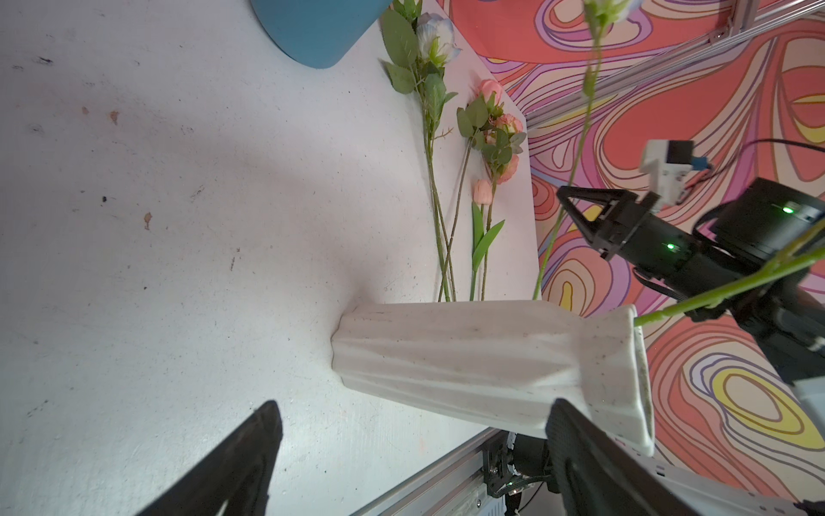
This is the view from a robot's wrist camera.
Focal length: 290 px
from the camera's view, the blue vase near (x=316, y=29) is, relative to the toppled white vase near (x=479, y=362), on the left.
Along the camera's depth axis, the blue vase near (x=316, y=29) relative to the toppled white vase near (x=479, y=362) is farther.
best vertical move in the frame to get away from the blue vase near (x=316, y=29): down
